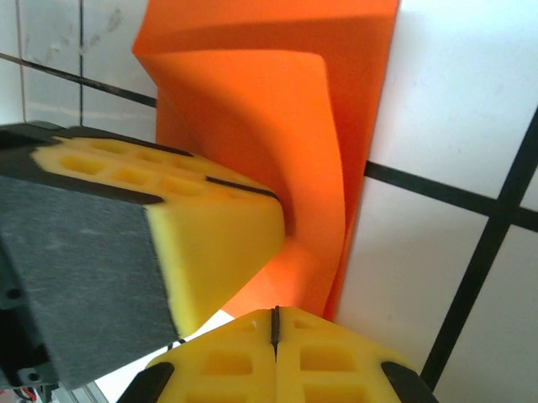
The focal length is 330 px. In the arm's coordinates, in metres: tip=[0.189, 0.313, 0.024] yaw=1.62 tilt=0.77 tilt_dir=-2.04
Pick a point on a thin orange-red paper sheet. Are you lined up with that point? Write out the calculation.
Thin orange-red paper sheet: at (267, 83)
Where the gripper would land if it went straight down: (302, 311)
Gap right in the picture: about 0.001 m
Gap up in the picture: about 0.065 m
Picture right, in the arm's axes = (cos(yaw), sin(yaw)) = (cos(1.62), sin(1.62)) = (-0.049, 0.999)
Picture up, in the arm's axes = (-sin(yaw), cos(yaw)) = (-0.999, -0.049)
Move = gap right * picture right + gap up * picture up = 0.001 * (-0.049, 0.999) + 0.065 * (-0.999, -0.049) = (-0.065, -0.002) m
Target = tip + move = (0.189, 0.313) + (-0.065, -0.002) = (0.124, 0.311) m
Length of the move = sqrt((-0.065)^2 + (-0.002)^2) = 0.065 m
Lined up (within 0.02 m)? 0.065 >= 0.02, so no
